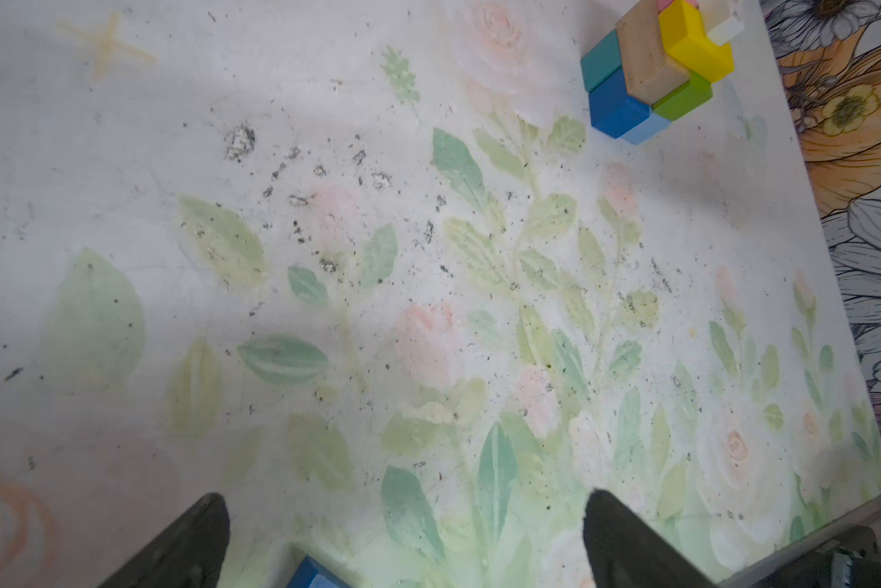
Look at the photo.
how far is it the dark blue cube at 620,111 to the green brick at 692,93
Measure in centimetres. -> They're about 4.8 centimetres apart.
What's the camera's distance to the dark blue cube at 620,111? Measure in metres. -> The dark blue cube at 620,111 sits about 0.286 metres away.
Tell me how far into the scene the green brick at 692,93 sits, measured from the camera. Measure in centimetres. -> It's roughly 27.2 centimetres from the lens.
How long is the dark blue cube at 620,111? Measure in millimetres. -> Maybe 42 millimetres.
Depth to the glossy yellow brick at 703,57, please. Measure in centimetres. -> The depth is 25.5 centimetres.
